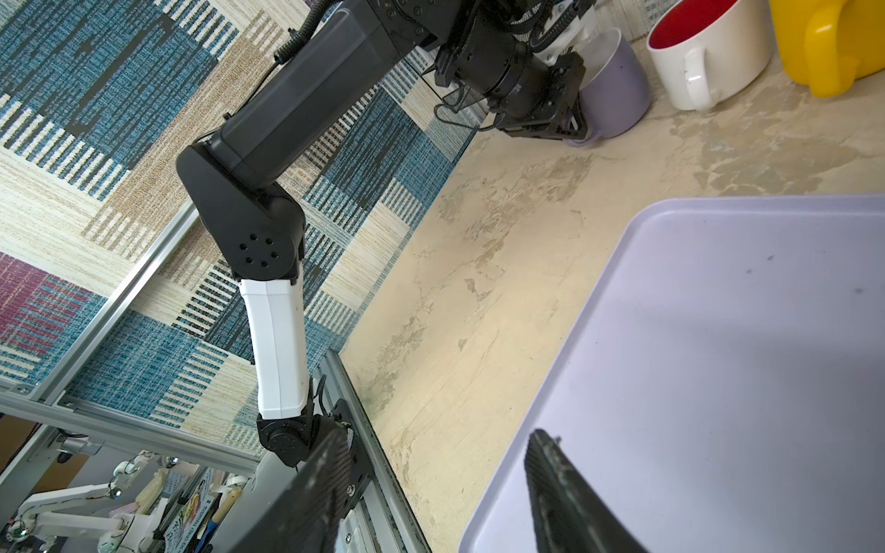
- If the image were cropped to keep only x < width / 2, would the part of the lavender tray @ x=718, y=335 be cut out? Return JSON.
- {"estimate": "yes"}
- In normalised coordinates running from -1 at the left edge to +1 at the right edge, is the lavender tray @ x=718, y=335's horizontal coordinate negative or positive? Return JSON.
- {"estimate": "positive"}
